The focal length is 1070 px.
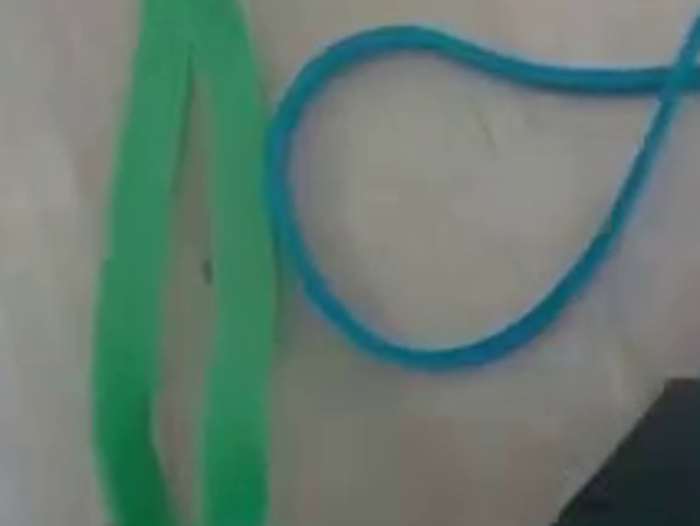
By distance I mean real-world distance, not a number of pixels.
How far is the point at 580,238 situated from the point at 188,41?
4.3cm

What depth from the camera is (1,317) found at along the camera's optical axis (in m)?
0.112

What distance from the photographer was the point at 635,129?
0.101 metres

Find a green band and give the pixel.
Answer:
[185,205]

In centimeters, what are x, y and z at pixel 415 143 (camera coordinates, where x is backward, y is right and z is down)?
(-10.6, 0.7, -1.2)

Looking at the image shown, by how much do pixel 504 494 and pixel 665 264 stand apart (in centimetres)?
2.7

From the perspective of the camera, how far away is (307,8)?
0.110 m

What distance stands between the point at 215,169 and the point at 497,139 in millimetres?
27

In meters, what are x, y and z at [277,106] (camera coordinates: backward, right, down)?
(-0.108, -0.006, -0.015)

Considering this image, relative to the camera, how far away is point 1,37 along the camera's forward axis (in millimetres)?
116

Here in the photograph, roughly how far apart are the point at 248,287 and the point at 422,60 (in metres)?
0.028

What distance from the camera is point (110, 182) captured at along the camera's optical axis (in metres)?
0.112

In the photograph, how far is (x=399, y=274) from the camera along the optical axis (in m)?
0.104

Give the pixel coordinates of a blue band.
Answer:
(612, 175)

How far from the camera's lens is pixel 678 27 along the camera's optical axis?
0.102 m

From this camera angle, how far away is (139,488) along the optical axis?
10.6 centimetres
